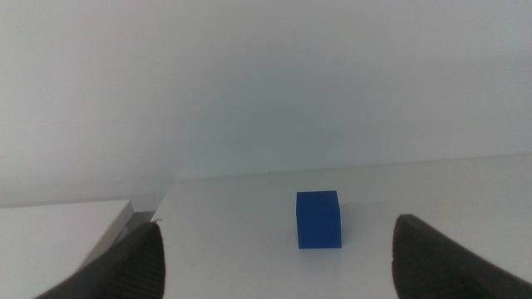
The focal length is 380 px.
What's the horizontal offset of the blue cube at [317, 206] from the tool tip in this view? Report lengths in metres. Right by 0.056 metres.
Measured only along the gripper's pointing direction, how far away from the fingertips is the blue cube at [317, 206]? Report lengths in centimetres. Approximately 28.5 centimetres.
